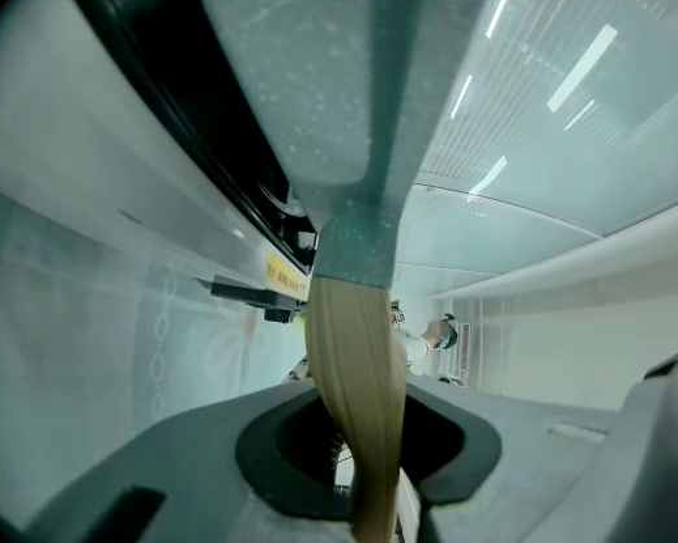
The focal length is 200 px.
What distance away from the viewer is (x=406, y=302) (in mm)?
3884

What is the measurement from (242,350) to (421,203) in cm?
87.4

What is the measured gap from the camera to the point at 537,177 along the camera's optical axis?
0.466m

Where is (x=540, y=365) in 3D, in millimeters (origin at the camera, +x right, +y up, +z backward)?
(2597, -1242, -1652)

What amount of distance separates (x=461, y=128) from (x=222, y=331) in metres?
0.696

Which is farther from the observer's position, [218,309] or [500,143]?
[500,143]

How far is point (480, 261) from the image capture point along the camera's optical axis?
1.385m

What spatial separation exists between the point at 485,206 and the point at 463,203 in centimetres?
10.4

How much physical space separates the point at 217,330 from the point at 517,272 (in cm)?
216.0

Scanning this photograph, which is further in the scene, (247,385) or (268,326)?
(268,326)

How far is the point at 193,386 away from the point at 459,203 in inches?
38.45

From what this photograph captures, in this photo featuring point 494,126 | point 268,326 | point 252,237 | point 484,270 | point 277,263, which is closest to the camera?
point 252,237

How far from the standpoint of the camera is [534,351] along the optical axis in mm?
1795

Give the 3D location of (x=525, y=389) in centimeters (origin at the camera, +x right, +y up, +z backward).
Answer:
(257.6, -167.1, -178.8)

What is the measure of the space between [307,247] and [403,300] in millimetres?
4001

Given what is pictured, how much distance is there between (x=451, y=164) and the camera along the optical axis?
0.564 m

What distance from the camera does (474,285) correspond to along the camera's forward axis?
7.352ft

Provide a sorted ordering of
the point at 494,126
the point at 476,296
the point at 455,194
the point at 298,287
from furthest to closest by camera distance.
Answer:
the point at 476,296 → the point at 455,194 → the point at 494,126 → the point at 298,287

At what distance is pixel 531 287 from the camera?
5.883 feet

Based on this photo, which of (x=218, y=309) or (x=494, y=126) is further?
(x=494, y=126)

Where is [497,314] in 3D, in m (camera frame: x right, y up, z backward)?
(2.643, -0.724, -2.667)

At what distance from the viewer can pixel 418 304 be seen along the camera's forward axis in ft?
12.749

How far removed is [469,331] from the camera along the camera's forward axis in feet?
10.060
